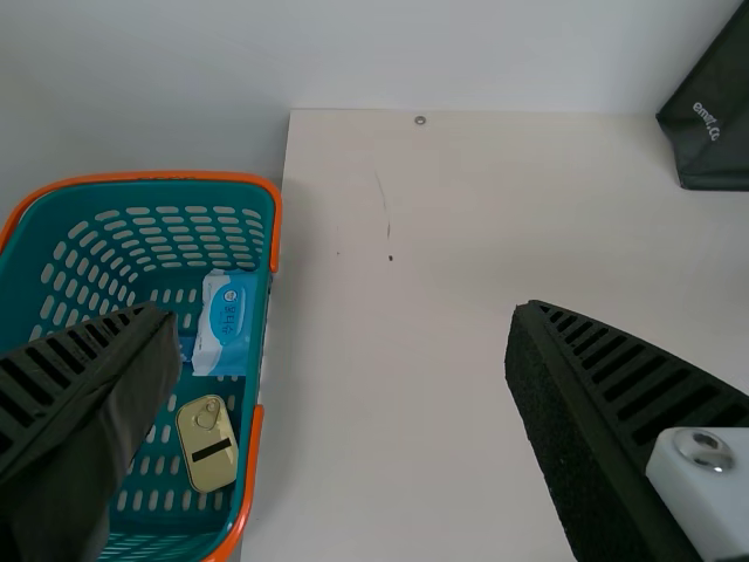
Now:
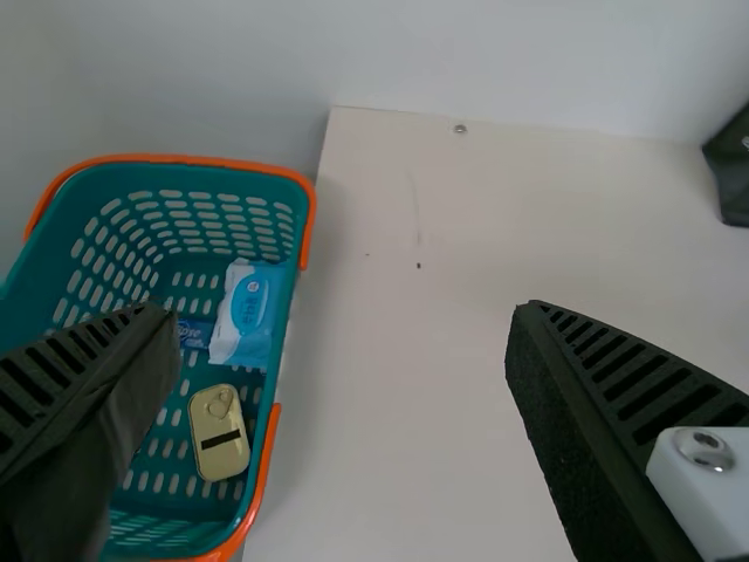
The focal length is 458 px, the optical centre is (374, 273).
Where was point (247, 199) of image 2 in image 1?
[215, 209]
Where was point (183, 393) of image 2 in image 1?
[170, 409]
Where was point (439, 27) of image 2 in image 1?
[388, 21]
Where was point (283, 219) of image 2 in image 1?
[253, 225]
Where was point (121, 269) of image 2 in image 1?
[95, 291]
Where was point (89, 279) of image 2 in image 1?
[63, 303]
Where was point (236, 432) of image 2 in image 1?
[226, 441]
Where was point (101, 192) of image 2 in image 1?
[66, 216]
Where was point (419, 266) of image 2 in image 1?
[391, 260]
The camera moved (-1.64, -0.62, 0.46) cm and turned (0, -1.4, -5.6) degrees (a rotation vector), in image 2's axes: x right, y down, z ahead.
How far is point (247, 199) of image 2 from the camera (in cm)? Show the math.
In image 1: (215, 209)
Lens distortion: small
With the camera's turn undone = (215, 209) rotated by (0, 1.4, 5.6) degrees = (234, 195)
Disparity in x = 234 - 247 = -13 px
Pixels from centre = 234 - 374 = -140 px
Depth = (focal length * move right - pixels from centre * move ahead) / disparity = (458 * (-1.64) - (-140) * 0.46) / (-13) = (-751.12 - (-64.4)) / (-13) = -686.72 / (-13) = 52.8 cm
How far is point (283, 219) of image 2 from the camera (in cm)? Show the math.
In image 1: (253, 225)
Lens distortion: small
With the camera's turn undone = (253, 225) rotated by (0, 1.4, 5.6) degrees = (270, 214)
Disparity in x = 270 - 283 = -13 px
Pixels from centre = 270 - 374 = -104 px
Depth = (focal length * move right - pixels from centre * move ahead) / disparity = (458 * (-1.64) - (-104) * 0.46) / (-13) = (-751.12 - (-47.84)) / (-13) = -703.28 / (-13) = 54.1 cm
